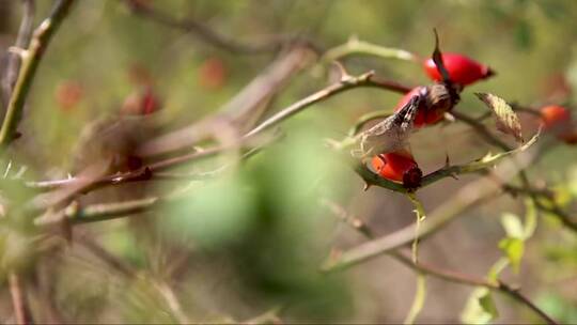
Question: What would you say the width of the red berry at pixel (458,68) is?
Answer: Approximately 8 millimeters.

Question: How big is the red berry at pixel (458,68) along its longest side?
Answer: Approximately 20 millimeters.

Question: Which is closest to the camera between the green leaf at pixel (502,114) and the red berry at pixel (458,68)?
Answer: The green leaf.

Question: Distance of the dried leaf at pixel (439,60) from the lens?
Answer: Approximately 367 millimeters.

